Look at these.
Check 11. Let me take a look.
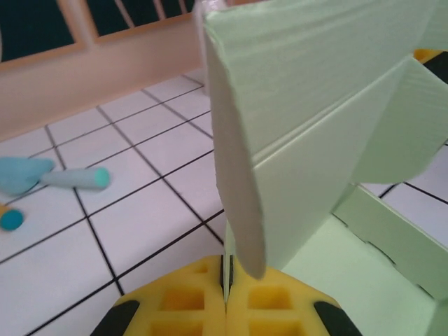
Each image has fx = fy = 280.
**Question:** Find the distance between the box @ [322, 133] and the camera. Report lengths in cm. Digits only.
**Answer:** 9.8

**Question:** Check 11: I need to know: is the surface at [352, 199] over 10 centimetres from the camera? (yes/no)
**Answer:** yes

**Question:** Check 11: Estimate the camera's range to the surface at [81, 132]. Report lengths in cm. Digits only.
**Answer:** 47.9

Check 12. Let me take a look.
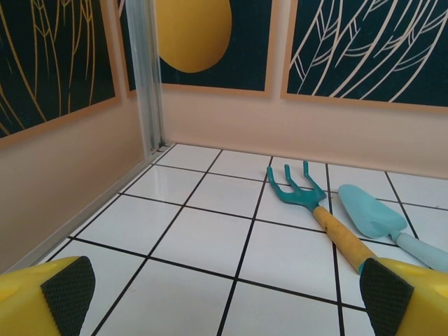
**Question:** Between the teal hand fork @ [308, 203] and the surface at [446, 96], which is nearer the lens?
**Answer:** teal hand fork @ [308, 203]

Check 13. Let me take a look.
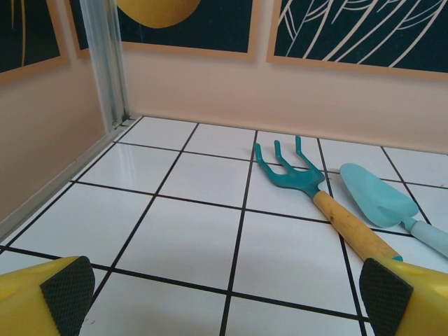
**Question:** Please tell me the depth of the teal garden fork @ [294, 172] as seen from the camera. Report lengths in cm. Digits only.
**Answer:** 35.1

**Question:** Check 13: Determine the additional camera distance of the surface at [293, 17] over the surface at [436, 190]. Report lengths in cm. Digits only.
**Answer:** 5.6

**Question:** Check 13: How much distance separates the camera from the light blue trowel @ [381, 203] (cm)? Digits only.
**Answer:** 30.2

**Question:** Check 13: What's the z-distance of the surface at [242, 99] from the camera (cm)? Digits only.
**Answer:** 47.7

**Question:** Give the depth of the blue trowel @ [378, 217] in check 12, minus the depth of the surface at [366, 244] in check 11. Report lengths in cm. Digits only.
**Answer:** 12.0

